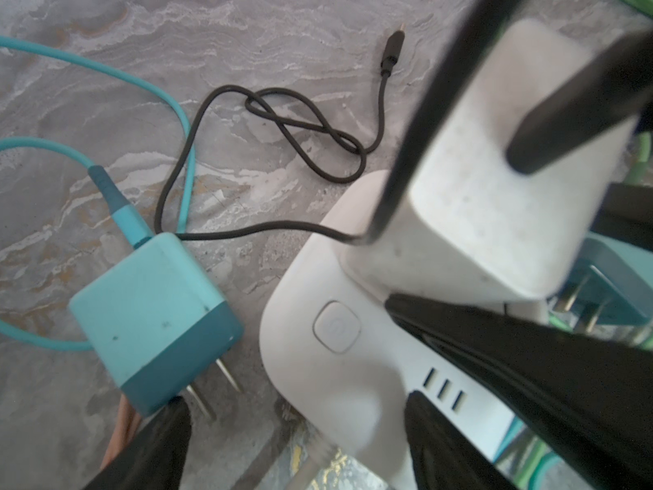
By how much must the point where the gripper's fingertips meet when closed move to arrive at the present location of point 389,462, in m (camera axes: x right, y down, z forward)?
(0.032, 0.017, 0.003)

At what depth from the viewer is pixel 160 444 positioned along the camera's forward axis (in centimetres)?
6.9

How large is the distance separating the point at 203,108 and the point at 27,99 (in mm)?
85

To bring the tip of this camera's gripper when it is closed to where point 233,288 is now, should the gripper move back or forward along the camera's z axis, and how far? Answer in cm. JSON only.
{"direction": "forward", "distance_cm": 3.1}

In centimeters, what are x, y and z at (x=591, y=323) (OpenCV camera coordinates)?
(12.8, 3.6, 14.8)

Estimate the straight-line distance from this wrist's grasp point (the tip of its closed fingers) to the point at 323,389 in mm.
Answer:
12

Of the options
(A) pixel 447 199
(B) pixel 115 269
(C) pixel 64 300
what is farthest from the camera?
(C) pixel 64 300

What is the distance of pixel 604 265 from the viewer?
0.133 meters

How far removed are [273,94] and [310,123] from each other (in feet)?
0.089

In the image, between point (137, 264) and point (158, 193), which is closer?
point (137, 264)

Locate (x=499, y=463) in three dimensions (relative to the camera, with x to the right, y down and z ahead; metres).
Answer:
(0.079, 0.095, 0.135)

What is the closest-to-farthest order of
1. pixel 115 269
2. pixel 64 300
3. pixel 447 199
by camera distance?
1. pixel 447 199
2. pixel 115 269
3. pixel 64 300

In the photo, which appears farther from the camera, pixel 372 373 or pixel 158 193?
pixel 158 193

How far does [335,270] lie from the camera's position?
105mm

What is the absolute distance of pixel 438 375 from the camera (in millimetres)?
105

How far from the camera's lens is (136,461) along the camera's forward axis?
6.1 cm

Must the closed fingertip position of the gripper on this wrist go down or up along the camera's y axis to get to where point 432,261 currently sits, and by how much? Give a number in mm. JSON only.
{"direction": "up", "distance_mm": 49}

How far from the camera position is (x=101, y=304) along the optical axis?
0.269 ft

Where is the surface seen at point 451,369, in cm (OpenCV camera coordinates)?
(4.5, 4.3, 10.6)

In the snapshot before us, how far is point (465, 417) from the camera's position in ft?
0.342

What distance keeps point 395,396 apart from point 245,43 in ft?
0.580

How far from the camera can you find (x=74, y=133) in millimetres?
122

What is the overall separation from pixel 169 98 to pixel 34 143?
6.6cm

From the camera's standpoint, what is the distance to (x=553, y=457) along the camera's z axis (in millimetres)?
134

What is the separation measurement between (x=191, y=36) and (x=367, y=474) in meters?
0.221

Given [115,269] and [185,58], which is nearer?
[115,269]

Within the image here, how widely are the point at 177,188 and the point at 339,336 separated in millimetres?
99
